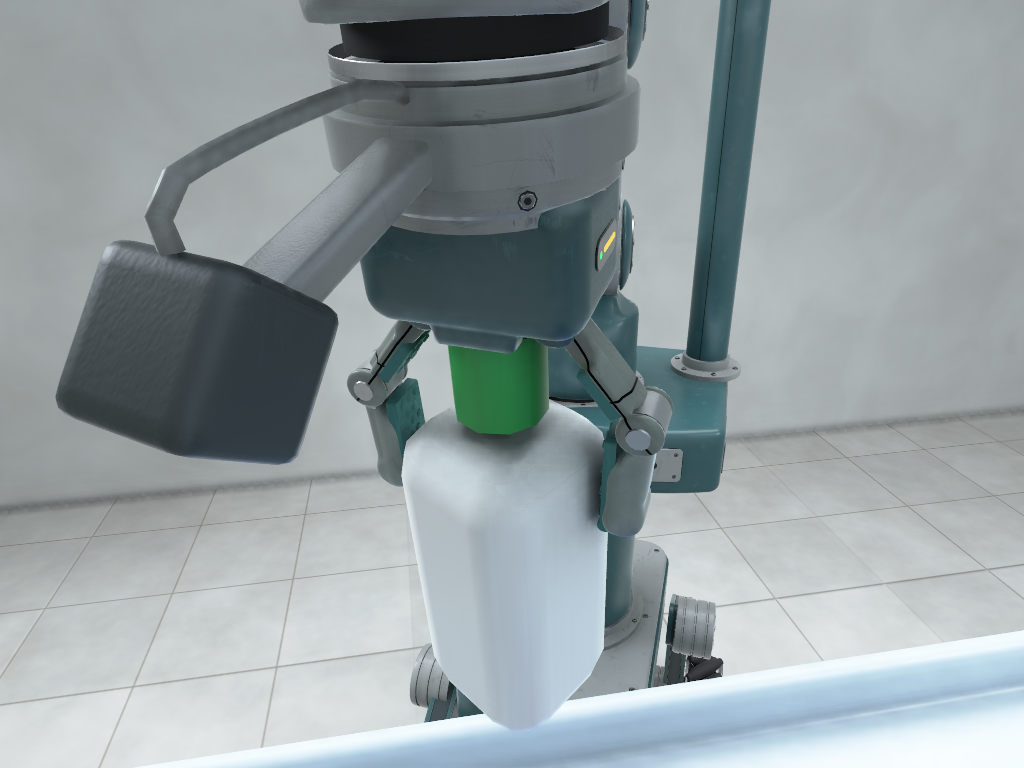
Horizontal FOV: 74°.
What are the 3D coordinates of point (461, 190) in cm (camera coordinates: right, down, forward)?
(-0.9, -3.6, 12.7)

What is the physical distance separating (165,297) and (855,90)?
2.385m

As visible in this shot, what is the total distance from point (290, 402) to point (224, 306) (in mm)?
18

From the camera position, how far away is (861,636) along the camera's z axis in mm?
1569

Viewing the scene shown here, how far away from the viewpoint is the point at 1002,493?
2106 mm

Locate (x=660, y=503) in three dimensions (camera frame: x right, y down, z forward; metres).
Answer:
(0.457, 0.367, 2.078)

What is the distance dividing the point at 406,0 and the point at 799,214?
90.16 inches

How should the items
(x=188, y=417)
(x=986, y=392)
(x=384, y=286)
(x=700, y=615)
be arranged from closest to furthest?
1. (x=188, y=417)
2. (x=384, y=286)
3. (x=700, y=615)
4. (x=986, y=392)

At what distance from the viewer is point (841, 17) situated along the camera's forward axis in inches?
76.20

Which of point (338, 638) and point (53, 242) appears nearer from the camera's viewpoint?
point (338, 638)

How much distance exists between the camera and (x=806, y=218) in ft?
7.094

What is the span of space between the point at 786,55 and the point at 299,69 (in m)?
1.365

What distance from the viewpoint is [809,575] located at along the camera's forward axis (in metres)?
1.766

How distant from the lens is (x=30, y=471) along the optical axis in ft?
6.745

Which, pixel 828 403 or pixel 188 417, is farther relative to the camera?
pixel 828 403

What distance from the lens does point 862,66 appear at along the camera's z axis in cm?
200.1

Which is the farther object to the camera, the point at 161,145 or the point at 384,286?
the point at 161,145

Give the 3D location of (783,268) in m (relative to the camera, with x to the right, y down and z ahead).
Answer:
(0.891, -0.379, 2.218)

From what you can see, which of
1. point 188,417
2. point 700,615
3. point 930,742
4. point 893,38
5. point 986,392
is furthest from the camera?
point 986,392

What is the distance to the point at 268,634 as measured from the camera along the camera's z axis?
1598 mm

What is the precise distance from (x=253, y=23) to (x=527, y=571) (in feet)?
6.241

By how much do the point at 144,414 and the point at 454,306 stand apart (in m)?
0.087

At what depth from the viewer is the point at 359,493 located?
2150 mm
